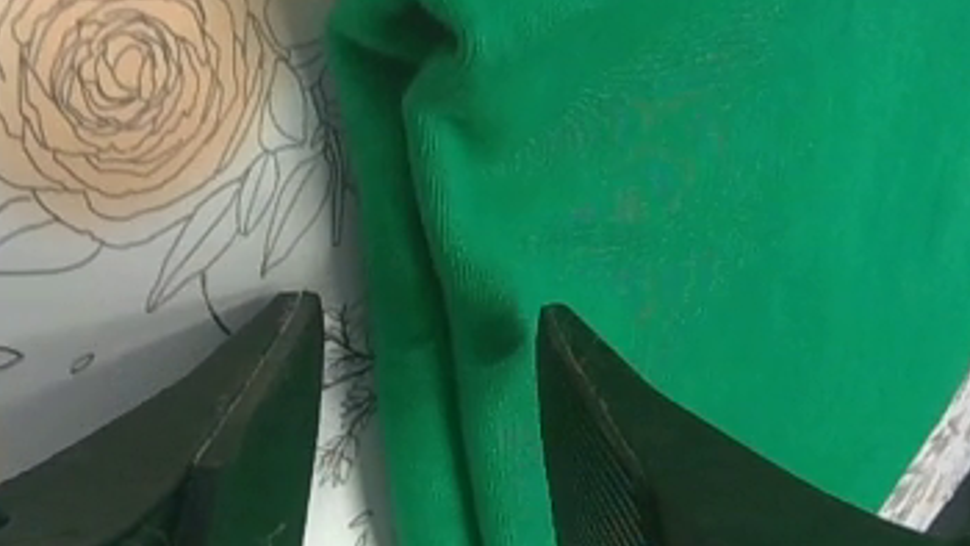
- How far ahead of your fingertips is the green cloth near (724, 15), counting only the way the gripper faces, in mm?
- about 51 mm
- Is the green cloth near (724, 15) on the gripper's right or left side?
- right
